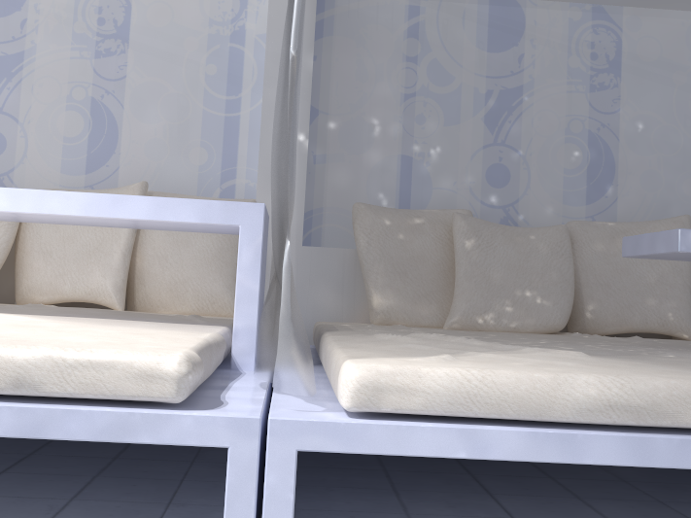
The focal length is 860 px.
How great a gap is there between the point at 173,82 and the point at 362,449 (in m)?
2.60

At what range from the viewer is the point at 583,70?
12.6 ft

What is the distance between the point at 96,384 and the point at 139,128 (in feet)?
7.87

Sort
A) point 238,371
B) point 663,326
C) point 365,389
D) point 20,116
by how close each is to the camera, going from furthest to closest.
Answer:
point 20,116
point 663,326
point 238,371
point 365,389

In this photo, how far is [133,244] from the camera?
334 cm

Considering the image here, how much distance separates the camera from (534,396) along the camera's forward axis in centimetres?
155

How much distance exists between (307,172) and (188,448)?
1437 mm

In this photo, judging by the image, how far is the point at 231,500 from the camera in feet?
4.92

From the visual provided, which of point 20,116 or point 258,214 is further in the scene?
point 20,116

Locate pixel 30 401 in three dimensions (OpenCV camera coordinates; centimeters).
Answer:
(-56, 25, 153)

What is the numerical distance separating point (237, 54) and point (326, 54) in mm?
390

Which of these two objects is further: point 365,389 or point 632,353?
point 632,353

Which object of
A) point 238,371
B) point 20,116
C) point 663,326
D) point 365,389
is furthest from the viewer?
point 20,116

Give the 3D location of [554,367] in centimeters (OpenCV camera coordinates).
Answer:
(40, 21, 165)

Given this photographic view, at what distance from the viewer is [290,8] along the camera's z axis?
1.60 metres

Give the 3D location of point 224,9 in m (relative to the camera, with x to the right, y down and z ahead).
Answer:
(-0.54, -1.11, 3.76)

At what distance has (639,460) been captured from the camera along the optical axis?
5.08 ft

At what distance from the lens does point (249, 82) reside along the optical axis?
376 cm

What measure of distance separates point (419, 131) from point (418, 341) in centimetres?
185

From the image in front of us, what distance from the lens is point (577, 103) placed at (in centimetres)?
385

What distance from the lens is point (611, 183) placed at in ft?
12.6

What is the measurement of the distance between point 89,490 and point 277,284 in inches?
31.3

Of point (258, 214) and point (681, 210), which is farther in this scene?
point (681, 210)
